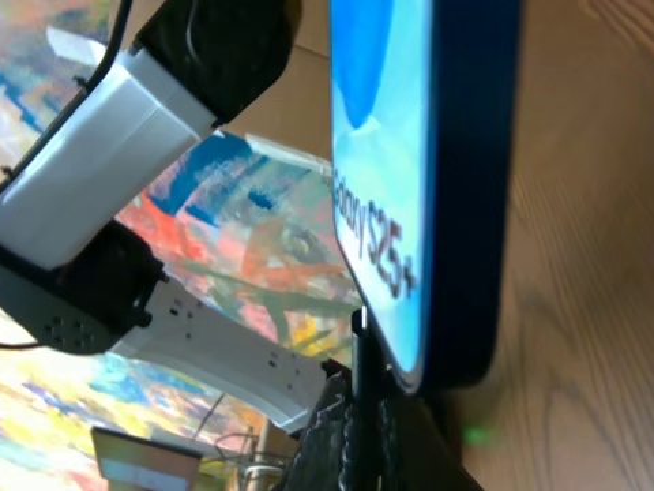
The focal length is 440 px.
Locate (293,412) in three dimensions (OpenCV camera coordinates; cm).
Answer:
(-3.1, 16.0, 42.8)

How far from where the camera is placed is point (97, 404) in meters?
1.619

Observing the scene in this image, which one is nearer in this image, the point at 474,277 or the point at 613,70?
the point at 474,277

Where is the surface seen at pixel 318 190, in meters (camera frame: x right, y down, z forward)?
(-0.018, -0.123, 0.996)

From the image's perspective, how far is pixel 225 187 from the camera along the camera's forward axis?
101.3 centimetres

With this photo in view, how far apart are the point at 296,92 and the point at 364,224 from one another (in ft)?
2.693

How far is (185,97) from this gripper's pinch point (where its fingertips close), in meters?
0.181

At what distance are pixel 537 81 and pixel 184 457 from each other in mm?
1678

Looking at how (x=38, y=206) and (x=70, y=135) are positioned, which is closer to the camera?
(x=70, y=135)

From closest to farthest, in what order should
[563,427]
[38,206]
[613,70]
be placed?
[38,206] < [563,427] < [613,70]

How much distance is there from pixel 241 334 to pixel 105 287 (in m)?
0.124

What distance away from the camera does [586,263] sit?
35.7 cm

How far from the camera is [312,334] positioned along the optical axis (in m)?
1.337

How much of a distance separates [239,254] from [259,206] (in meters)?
0.166

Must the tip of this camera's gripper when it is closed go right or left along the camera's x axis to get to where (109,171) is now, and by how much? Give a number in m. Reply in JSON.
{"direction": "left", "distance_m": 0.127}

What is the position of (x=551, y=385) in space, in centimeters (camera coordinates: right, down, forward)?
(18.8, 11.7, 35.7)

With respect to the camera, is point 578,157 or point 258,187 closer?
point 578,157

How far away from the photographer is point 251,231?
1091 millimetres

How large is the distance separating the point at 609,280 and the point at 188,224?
94.4 centimetres

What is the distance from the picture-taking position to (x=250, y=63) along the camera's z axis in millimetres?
207

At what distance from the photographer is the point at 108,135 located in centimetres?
24.0

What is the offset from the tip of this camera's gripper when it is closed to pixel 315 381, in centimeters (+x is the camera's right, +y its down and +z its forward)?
(-1.7, 10.1, 35.0)

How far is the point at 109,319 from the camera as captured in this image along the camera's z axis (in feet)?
1.108

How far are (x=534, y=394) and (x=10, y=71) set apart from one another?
101.9 cm

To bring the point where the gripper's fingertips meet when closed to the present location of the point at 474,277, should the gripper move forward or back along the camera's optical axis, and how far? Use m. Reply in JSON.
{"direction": "back", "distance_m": 0.054}

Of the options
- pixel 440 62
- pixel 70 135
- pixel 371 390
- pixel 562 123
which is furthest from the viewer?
pixel 562 123

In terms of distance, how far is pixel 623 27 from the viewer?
392 mm
